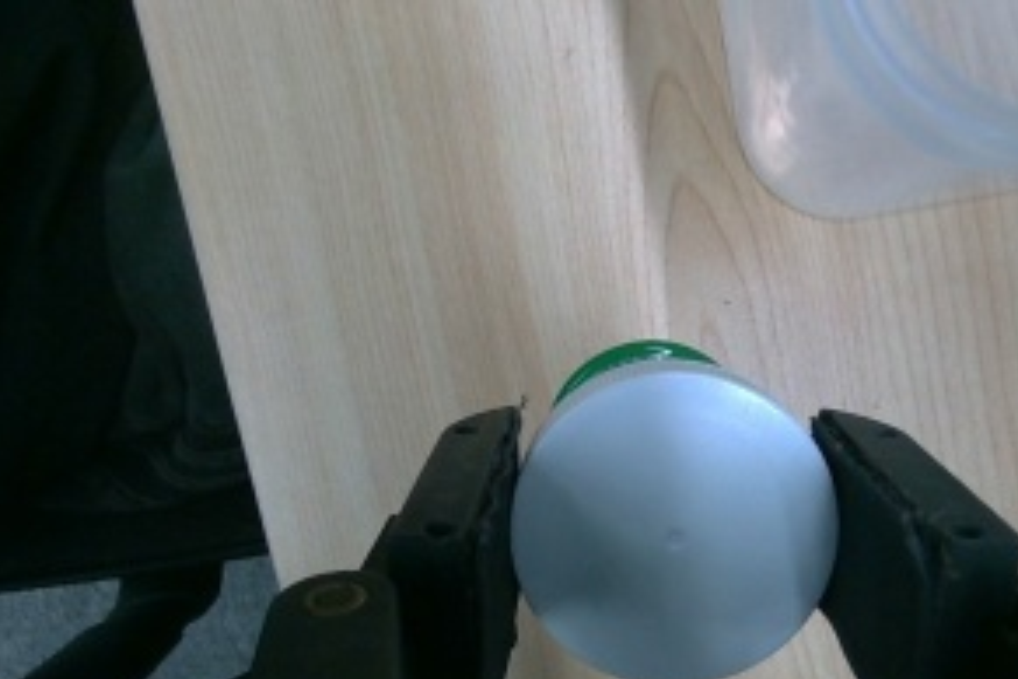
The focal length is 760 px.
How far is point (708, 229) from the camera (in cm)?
20.4
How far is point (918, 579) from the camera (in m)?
0.072
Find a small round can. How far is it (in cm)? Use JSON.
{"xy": [676, 509], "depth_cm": 8.6}
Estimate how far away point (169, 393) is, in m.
0.317
